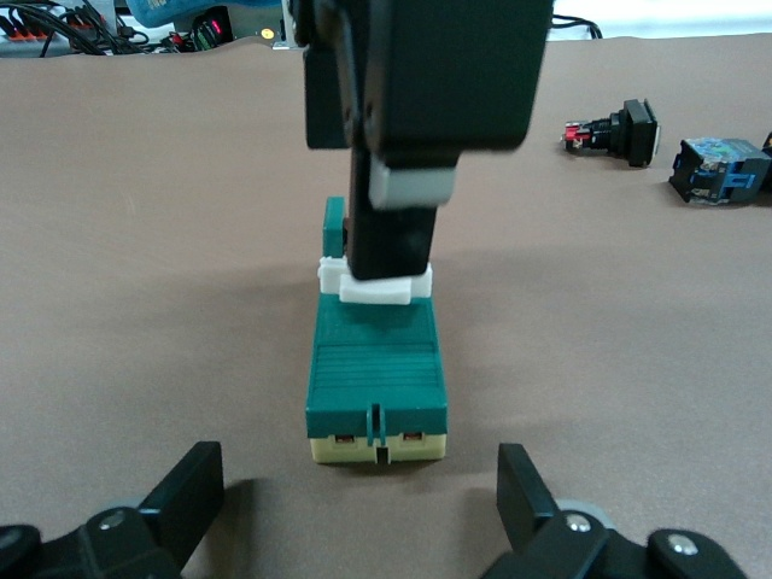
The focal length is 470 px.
quick one: wrist camera frame, up or down for the fingers to point at the white lever at (382,285)
Up.
How far do the fingertips need to slide left or right to match up with the white lever at (382,285)? I need it in centimeters.
0.8 cm to the right.
